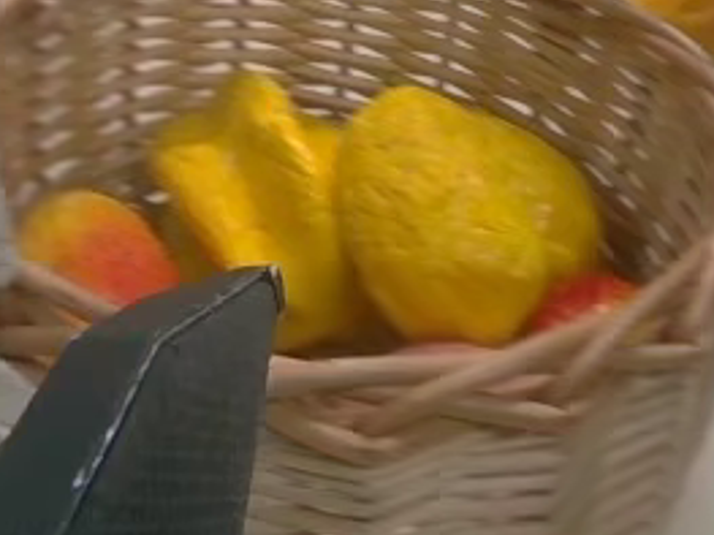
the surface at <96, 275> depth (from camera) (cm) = 25.7
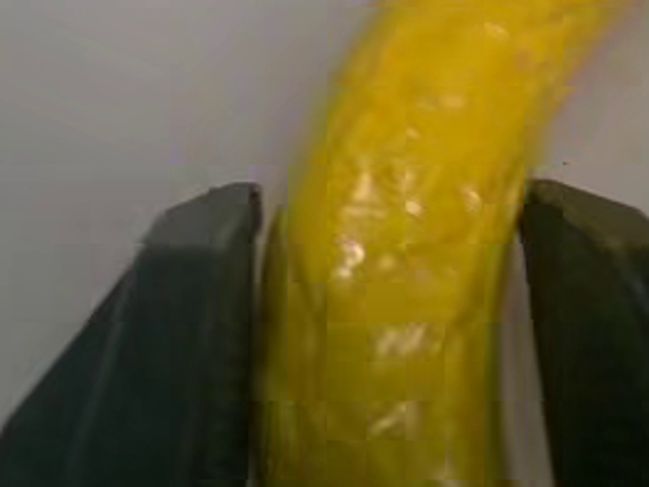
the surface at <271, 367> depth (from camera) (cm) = 8.1
